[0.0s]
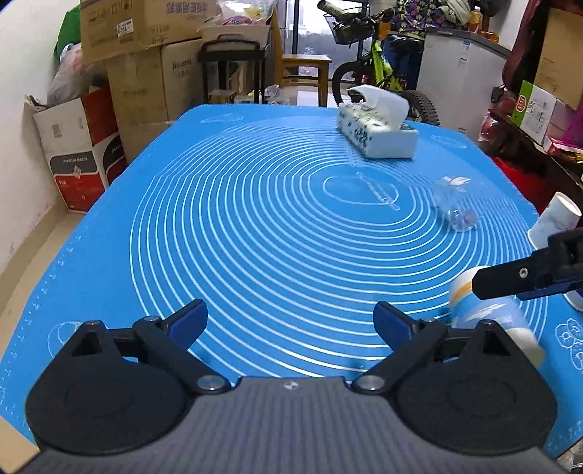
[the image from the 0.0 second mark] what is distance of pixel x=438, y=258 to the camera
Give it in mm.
244 mm
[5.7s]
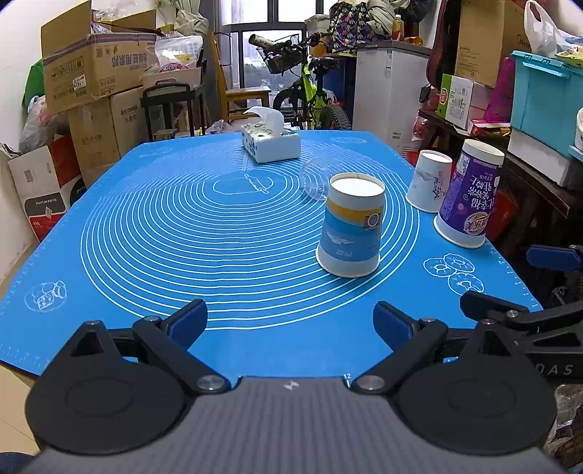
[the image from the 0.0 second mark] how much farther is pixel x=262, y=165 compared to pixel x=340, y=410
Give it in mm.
306 mm
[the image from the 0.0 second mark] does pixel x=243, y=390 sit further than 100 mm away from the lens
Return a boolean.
false
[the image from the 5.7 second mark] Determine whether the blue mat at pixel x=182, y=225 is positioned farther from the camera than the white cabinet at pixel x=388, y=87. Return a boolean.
false
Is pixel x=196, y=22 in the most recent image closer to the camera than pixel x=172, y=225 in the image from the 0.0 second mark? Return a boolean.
false
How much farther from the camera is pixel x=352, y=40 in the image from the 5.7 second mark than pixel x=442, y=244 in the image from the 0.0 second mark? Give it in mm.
1369 mm
